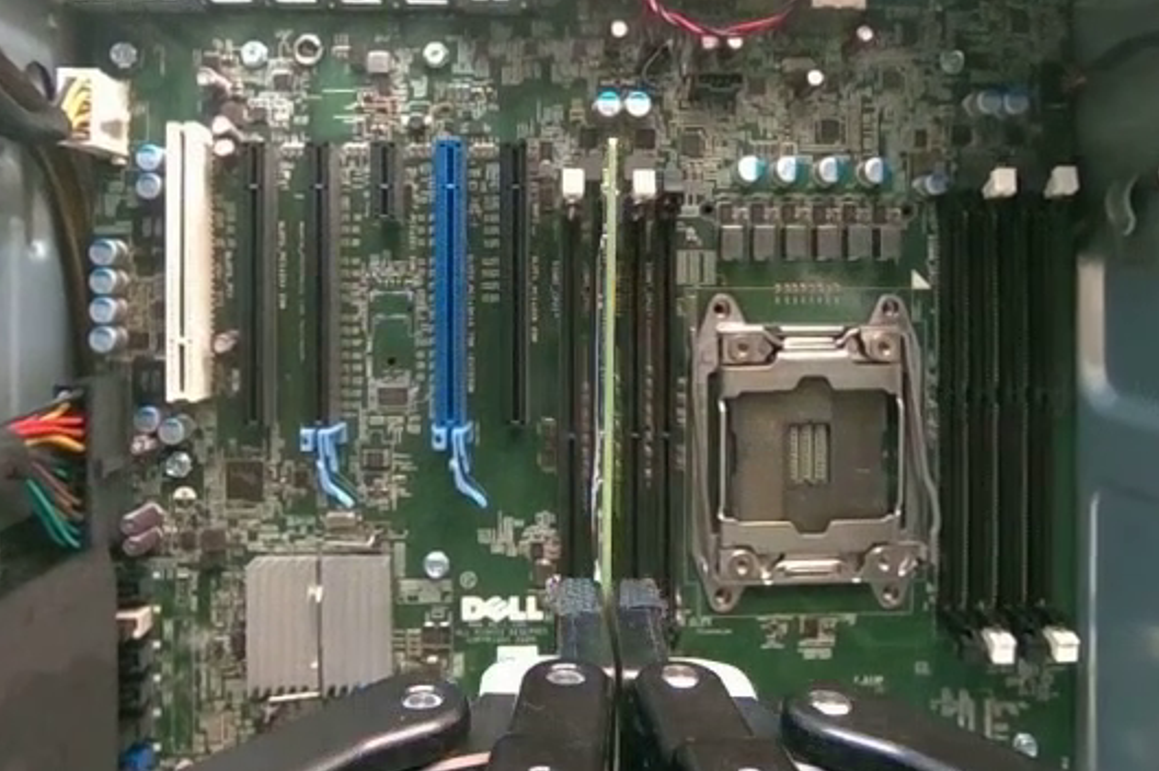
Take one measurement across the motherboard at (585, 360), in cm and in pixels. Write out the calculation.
Real size ≈ 31.6 cm
Edges: (104, 364), (1070, 356)
Size in pixels = sqrt((1070 - 104)^2 + (364 - 356)^2) = 966 px
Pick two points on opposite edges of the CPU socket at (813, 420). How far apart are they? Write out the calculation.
Real size ≈ 8.3 cm
Edges: (813, 327), (813, 583)
Size in pixels = 583 - 327 = 256 px
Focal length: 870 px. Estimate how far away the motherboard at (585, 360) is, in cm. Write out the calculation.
Distance = focal length * real size / size in pixels = 870 * 31.6 / 966 = 28.5 cm
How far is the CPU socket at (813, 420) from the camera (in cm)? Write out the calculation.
Distance = focal length * real size / size in pixels = 870 * 8.3 / 256 = 28.2 cm
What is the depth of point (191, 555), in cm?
27.6
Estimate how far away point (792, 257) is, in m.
0.28
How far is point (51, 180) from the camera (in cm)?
26.1
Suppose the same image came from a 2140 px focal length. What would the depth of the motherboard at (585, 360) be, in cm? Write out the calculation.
Distance = focal length * real size / size in pixels = 2140 * 31.6 / 966 = 70.0 cm
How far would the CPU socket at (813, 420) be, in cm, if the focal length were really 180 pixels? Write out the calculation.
Distance = focal length * real size / size in pixels = 180 * 8.3 / 256 = 5.8 cm
